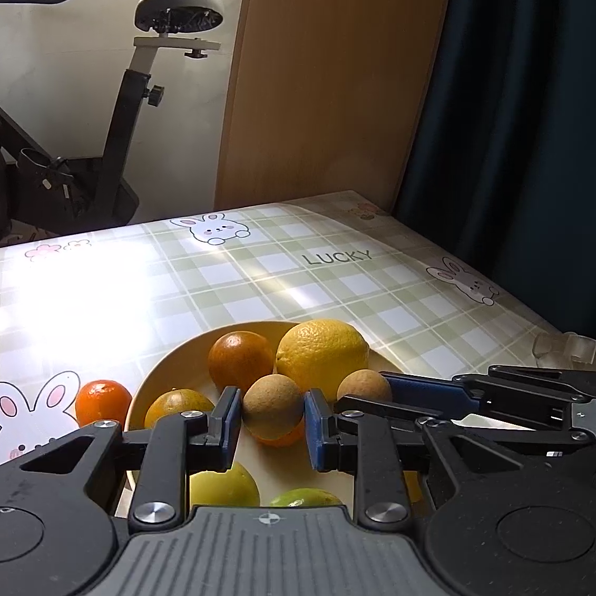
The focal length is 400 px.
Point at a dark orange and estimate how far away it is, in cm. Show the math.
Position in the image: (240, 359)
Edges: (211, 379), (267, 340)
Size in pixels = √((267 - 211)² + (379 - 340)²) = 68 px
Physical size ≈ 4.4 cm
Distance from the camera = focal length · physical size / size in pixels = 400 · 4.4 / 68 = 25.9 cm
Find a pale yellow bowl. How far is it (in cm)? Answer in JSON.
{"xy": [178, 363], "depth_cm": 24.9}
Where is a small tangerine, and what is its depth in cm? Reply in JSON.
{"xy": [102, 401], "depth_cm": 20.5}
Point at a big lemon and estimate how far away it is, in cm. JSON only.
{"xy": [322, 352], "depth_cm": 23.5}
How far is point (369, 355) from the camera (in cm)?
27.7
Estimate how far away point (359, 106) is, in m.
0.557
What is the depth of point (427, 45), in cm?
48.6
